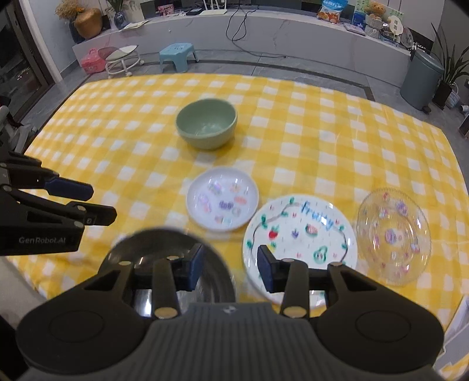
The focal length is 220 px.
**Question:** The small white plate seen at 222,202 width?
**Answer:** 10 cm

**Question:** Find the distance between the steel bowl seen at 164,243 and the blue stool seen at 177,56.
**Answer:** 141 cm

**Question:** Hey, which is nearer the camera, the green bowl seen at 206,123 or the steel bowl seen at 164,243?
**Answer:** the steel bowl

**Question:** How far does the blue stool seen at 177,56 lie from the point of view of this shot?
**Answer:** 119 cm

